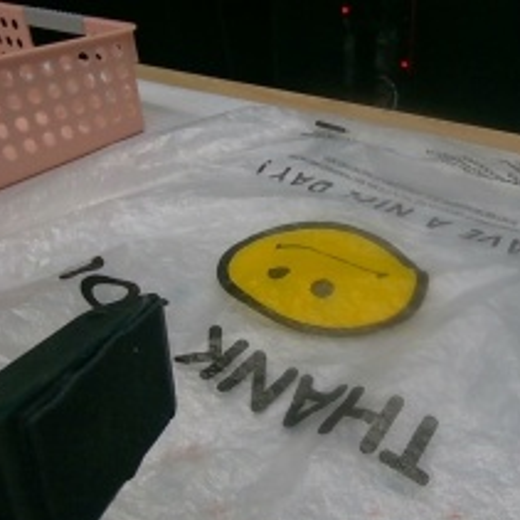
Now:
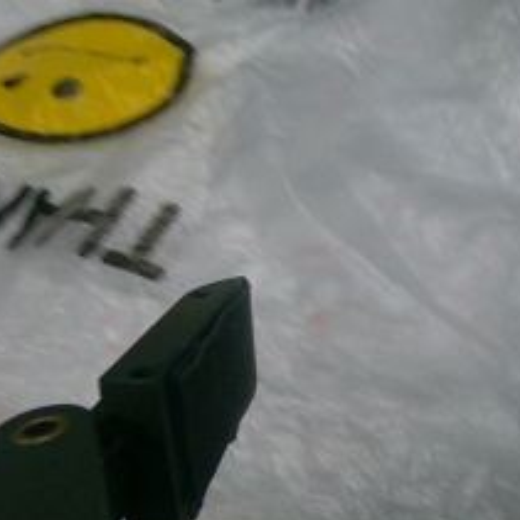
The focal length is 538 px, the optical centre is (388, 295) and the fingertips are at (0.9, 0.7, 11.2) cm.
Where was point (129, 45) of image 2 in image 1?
[367, 258]
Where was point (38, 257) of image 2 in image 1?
[319, 442]
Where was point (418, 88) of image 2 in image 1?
out of view
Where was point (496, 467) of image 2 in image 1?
out of view
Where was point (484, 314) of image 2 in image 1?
out of view
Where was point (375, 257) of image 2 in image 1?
out of view
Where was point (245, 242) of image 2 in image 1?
[497, 464]
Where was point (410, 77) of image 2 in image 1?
out of view
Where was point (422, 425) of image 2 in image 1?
out of view
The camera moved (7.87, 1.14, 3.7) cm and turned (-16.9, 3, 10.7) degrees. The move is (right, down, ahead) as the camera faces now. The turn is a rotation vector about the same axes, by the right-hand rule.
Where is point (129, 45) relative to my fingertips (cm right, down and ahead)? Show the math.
In image 1: (367, 258)
Lens distortion: small
With the camera's turn undone = (367, 258) rotated by (16.9, -3, -10.7) degrees = (314, 99)
Disparity in x = 314 - 129 = 185 px
Pixels from centre = 314 - 388 = -74 px
Depth = (focal length * move right - pixels from centre * move ahead) / disparity = (538 * 7.87 - (-74) * 3.7) / 185 = (4234.06 - (-273.8)) / 185 = 4507.86 / 185 = 24.4 cm
Right of the camera = (x - centre x) * depth / focal length = (129 - 388) * 24.4 / 538 = -11.7 cm
Down from the camera = (y - centre y) * depth / focal length = (45 - 295) * 24.4 / 538 = -11.3 cm
Offset = (right, down, depth) - fingertips = (-11.7, -11.3, 24.4) - (0.9, 0.7, 11.2) = (-12.6, -12.0, 13.2) cm
Would the fingertips close on that exact spot? no
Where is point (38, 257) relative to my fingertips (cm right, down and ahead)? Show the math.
In image 1: (319, 442)
Lens distortion: small
With the camera's turn undone = (319, 442) rotated by (16.9, -3, -10.7) degrees = (306, 294)
Disparity in x = 306 - 38 = 268 px
Pixels from centre = 306 - 388 = -82 px
Depth = (focal length * move right - pixels from centre * move ahead) / disparity = (538 * 7.87 - (-82) * 3.7) / 268 = (4234.06 - (-303.4)) / 268 = 4537.46 / 268 = 16.9 cm
Right of the camera = (x - centre x) * depth / focal length = (38 - 388) * 16.9 / 538 = -11.0 cm
Down from the camera = (y - centre y) * depth / focal length = (257 - 295) * 16.9 / 538 = -1.2 cm
Offset = (right, down, depth) - fingertips = (-11.0, -1.2, 16.9) - (0.9, 0.7, 11.2) = (-11.9, -1.9, 5.7) cm
Would the fingertips close on that exact spot? no
